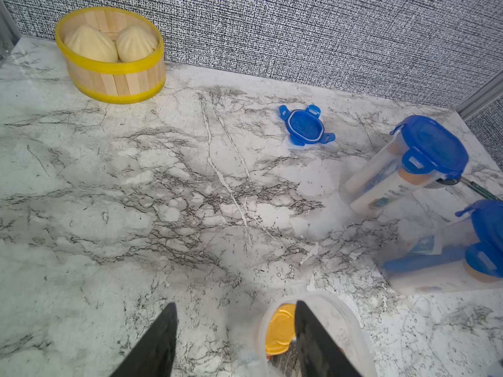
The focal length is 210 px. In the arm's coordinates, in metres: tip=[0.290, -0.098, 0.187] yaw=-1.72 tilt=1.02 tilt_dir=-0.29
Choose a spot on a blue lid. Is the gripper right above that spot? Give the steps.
Blue lid: pixel (437, 152)
Spot straight below the gripper: (197, 320)
Gap right in the picture ≈ 0.260 m
Gap up in the picture ≈ 0.162 m
Picture right, in the arm's axes = (cos(yaw), sin(yaw)) = (cos(-1.72), sin(-1.72)) = (-0.149, -0.989)
Picture up, in the arm's axes = (-sin(yaw), cos(yaw)) = (0.989, -0.149)
Move = gap right · picture right + gap up · picture up = 0.260 · (-0.149, -0.989) + 0.162 · (0.989, -0.149) = (0.121, -0.281) m
Goal = tip + move = (0.290, -0.098) + (0.121, -0.281) = (0.411, -0.379) m
Length of the move = √(0.121² + (-0.281)²) = 0.306 m
Lined up (within 0.02 m)? 0.306 ≥ 0.02, so no
